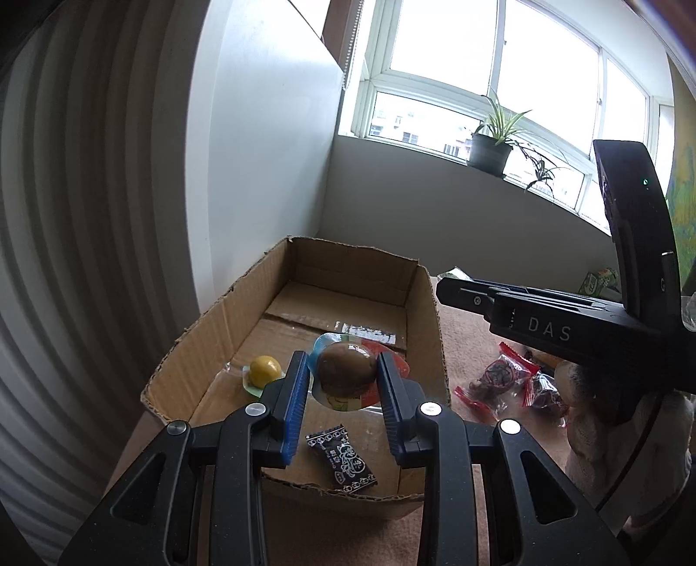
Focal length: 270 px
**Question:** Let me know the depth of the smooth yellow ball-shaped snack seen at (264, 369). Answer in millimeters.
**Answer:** Approx. 189 millimeters.

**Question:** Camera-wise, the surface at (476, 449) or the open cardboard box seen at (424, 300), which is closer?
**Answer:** The surface at (476, 449).

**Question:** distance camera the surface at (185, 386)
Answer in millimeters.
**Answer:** Approx. 150 millimeters.

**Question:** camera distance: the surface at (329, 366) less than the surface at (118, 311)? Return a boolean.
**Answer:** True

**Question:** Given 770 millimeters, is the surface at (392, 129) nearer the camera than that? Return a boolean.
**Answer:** False

